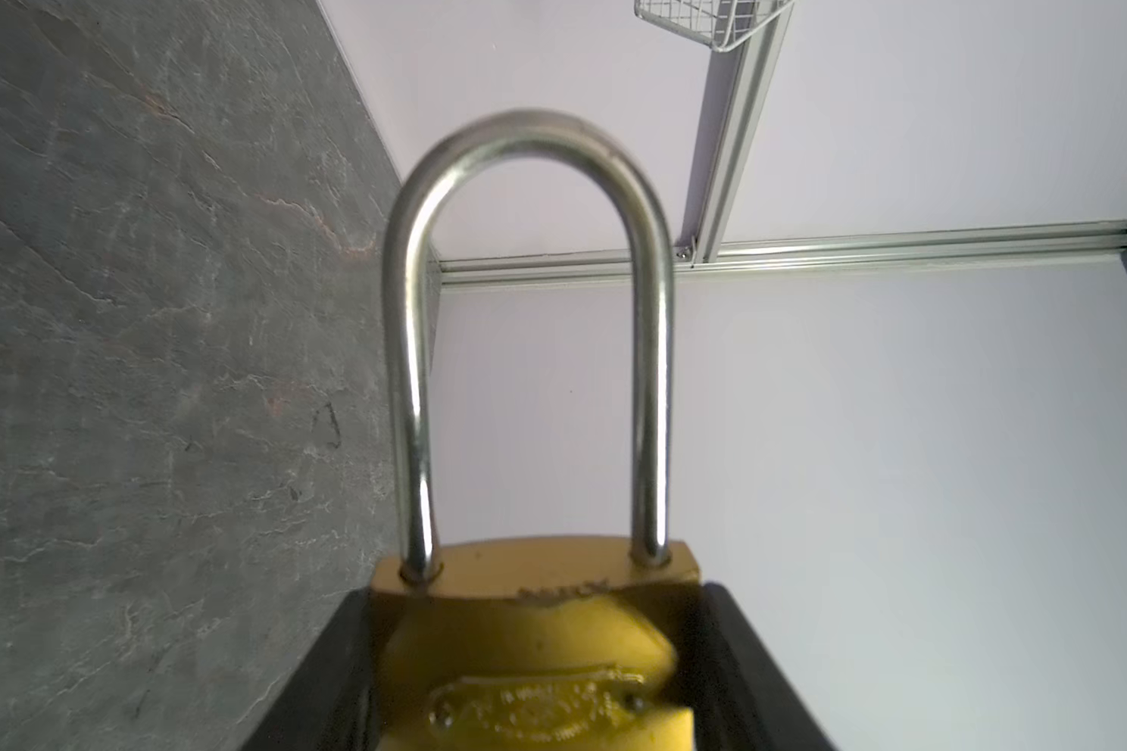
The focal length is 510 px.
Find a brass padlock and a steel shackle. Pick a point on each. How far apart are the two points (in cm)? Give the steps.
Brass padlock: at (492, 676), depth ≈ 7.8 cm
Steel shackle: at (517, 134), depth ≈ 7.2 cm
Offset across the image ≈ 7.6 cm
Depth offset = 7.8 − 7.2 = 0.6 cm
Straight-line distance = √(offset across the image² + depth offset²) = √(7.6² + 0.6²) = 7.6 cm
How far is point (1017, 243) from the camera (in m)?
0.70
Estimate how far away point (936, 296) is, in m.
0.71
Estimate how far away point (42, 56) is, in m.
0.21
